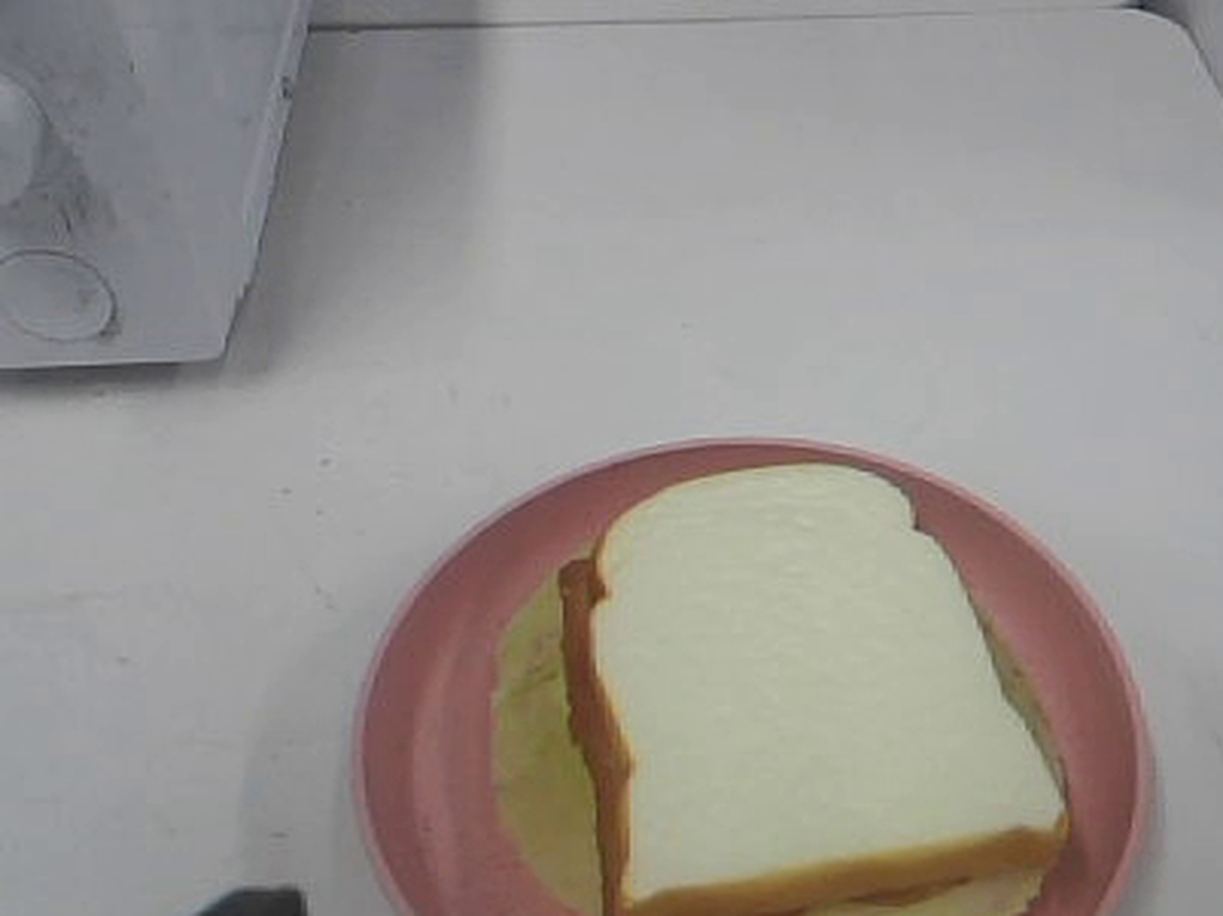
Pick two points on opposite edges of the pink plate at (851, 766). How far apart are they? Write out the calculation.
True size: about 20.4 cm
Edge pixels: (357, 766), (1148, 766)
Apparent size = 1148 - 357 = 791 px
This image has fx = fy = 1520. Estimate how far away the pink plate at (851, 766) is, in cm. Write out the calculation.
Distance from the camera = focal length * true size / apparent size = 1520 * 20.4 / 791 = 39.2 cm
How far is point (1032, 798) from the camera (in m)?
0.36
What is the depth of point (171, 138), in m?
0.46
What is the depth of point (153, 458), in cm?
50.1
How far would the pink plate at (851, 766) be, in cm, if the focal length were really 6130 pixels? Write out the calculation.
Distance from the camera = focal length * true size / apparent size = 6130 * 20.4 / 791 = 158.1 cm
